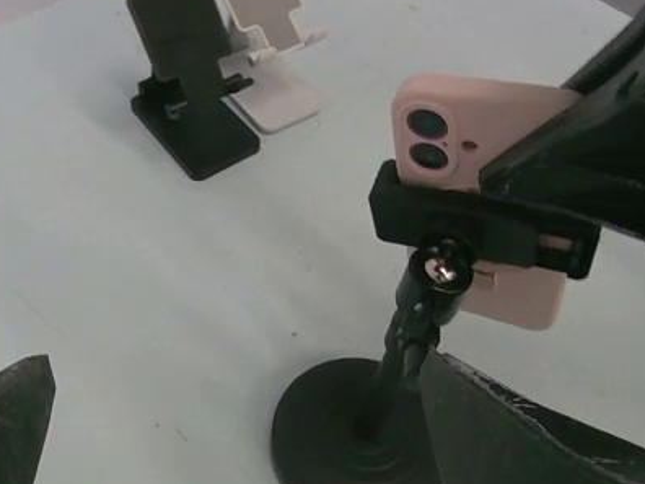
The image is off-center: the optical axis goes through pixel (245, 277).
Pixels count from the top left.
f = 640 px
**Question:** From the gripper's fingertips, what is the position of the pink-cased phone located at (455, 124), in inches? Axes: x right, y forward, z up.
**Answer:** (3.2, 3.5, 3.0)

